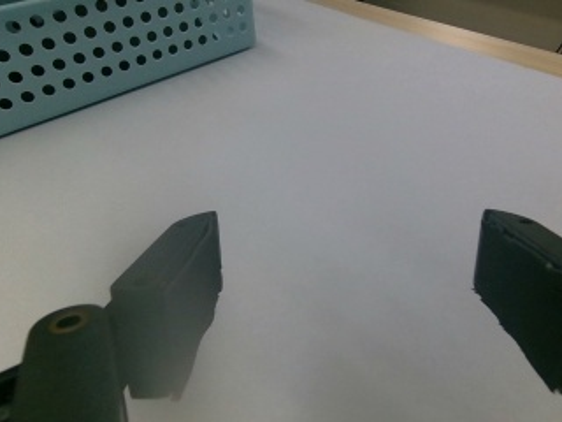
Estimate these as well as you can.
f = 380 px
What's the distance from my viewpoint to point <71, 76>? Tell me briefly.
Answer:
The estimated depth of point <71, 76> from the camera is 31.6 cm.
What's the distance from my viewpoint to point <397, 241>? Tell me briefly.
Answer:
The estimated depth of point <397, 241> from the camera is 20.1 cm.
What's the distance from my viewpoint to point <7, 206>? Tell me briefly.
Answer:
The estimated depth of point <7, 206> from the camera is 25.6 cm.
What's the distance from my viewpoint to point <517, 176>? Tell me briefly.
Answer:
The estimated depth of point <517, 176> from the camera is 22.6 cm.
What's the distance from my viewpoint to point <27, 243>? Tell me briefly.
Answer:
The estimated depth of point <27, 243> from the camera is 23.1 cm.
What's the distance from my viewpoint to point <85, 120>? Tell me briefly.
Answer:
The estimated depth of point <85, 120> from the camera is 32.3 cm.
